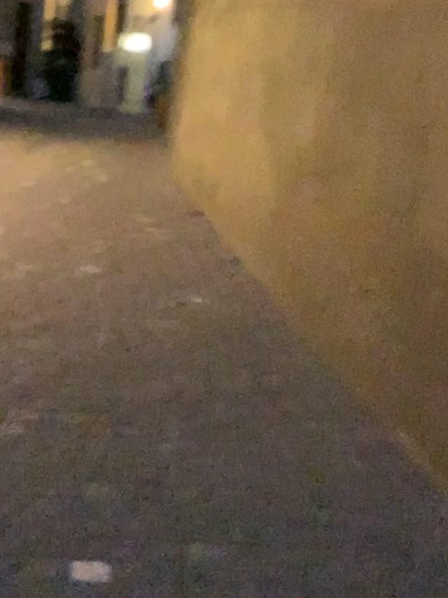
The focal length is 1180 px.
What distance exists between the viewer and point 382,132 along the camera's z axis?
4050 millimetres

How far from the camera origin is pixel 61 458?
11.6 ft

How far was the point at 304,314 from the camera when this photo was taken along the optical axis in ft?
15.6

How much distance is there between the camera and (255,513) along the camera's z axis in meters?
3.25

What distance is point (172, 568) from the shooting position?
2.92 m

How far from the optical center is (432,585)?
2937mm

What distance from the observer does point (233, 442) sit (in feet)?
12.3

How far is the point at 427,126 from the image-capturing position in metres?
3.69
